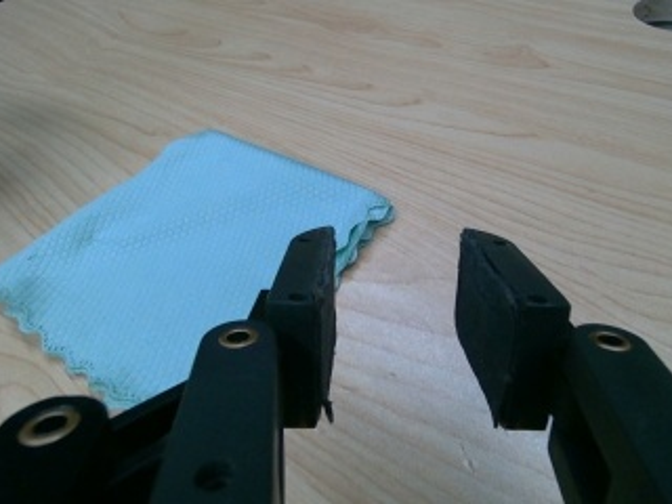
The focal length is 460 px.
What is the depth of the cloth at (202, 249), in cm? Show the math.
Physical span ≈ 13.0 cm
Opposite edges: (53, 354), (316, 170)
Apparent span = sqrt((316 - 53)^2 + (354 - 170)^2) = 321 px
Distance = focal length * physical span / apparent span = 460 * 13.0 / 321 = 18.6 cm
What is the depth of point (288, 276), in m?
0.08
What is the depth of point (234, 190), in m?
0.22
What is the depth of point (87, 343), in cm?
17.5
